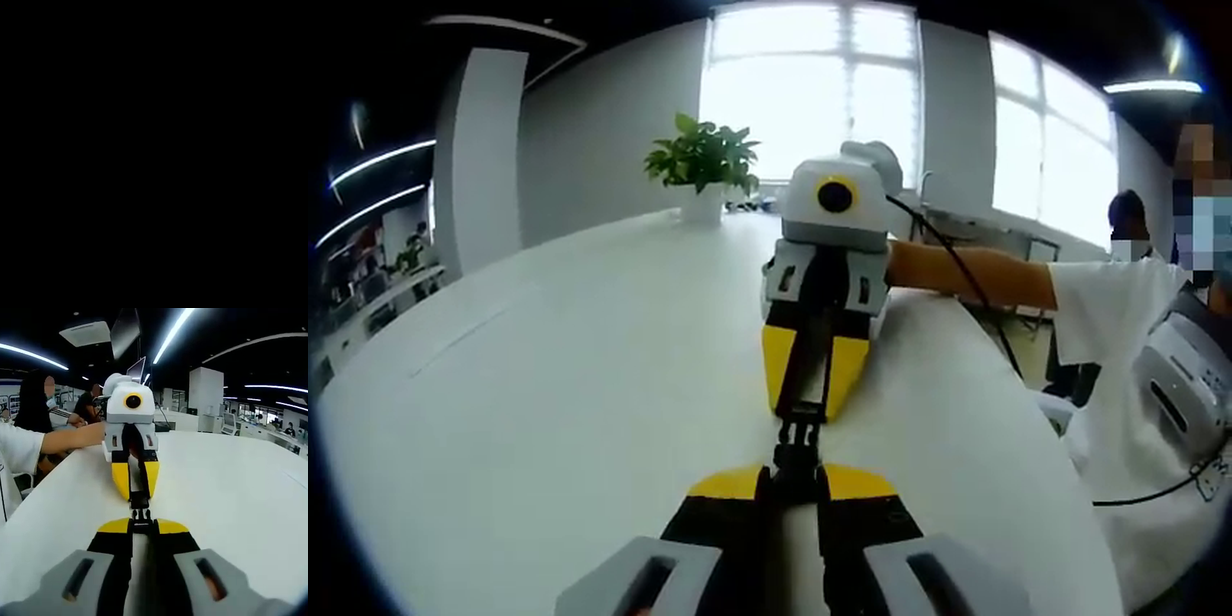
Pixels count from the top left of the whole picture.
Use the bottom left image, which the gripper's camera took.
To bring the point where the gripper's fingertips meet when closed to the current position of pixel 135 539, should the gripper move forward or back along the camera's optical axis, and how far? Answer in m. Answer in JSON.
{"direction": "back", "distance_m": 0.019}

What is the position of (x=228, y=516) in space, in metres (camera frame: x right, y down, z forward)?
(0.090, 0.064, 0.135)

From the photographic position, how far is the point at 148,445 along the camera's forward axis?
194 mm

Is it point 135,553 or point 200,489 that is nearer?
point 135,553

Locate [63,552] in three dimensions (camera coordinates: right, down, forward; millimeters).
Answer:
(-78, 80, 79)

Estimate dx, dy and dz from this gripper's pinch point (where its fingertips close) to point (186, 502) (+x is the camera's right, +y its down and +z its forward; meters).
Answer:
(0.039, -0.003, 0.032)

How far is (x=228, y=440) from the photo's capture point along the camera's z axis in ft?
1.70

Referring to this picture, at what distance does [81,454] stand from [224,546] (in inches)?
13.03

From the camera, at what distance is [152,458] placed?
0.19m

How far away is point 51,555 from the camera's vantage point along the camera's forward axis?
7.0 centimetres

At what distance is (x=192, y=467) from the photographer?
0.26 metres

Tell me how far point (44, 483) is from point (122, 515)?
149mm

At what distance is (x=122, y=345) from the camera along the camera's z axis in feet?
2.23

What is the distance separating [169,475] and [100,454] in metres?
0.17

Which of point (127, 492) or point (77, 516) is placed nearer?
point (77, 516)

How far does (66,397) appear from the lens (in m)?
4.25

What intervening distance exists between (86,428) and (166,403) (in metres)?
5.63

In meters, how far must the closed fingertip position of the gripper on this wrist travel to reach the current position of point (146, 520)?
0.01

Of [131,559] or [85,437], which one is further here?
[85,437]

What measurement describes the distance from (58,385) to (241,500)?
20.187ft

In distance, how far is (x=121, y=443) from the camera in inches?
7.16

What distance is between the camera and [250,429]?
232.3 centimetres

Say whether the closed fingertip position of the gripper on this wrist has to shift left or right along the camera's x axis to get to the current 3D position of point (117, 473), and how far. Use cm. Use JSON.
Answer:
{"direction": "left", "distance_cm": 4.6}

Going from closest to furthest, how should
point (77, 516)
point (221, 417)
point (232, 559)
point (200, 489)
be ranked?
point (232, 559), point (77, 516), point (200, 489), point (221, 417)

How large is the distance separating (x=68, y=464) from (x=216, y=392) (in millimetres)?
5311

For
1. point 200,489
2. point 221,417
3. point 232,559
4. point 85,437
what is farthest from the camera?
point 221,417

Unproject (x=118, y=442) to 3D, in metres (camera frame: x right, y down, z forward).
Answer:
(-0.048, -0.027, 0.182)
